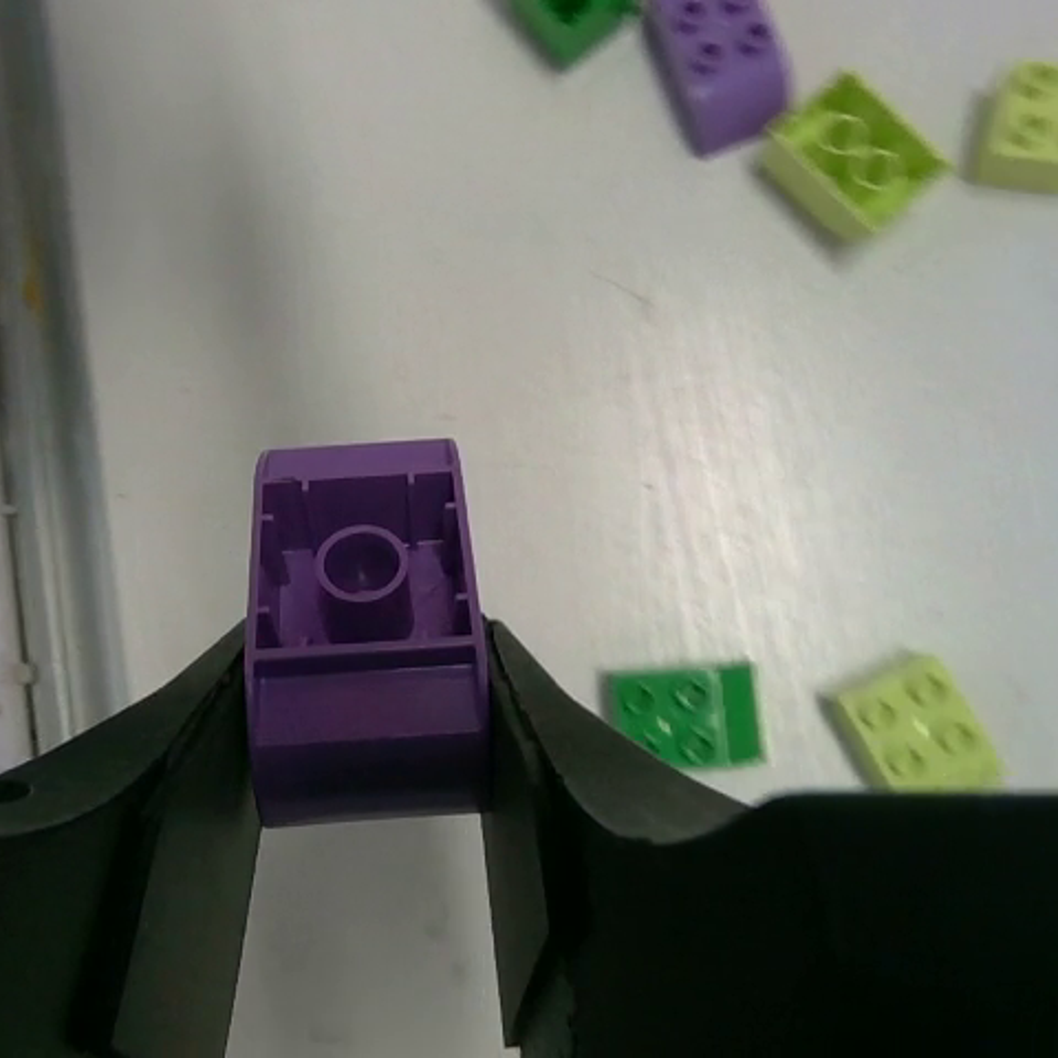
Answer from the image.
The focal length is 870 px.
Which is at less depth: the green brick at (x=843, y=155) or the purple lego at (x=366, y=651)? the purple lego
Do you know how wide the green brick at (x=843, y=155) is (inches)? 1.9 in
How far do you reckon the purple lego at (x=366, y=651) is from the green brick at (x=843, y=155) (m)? 0.254 m
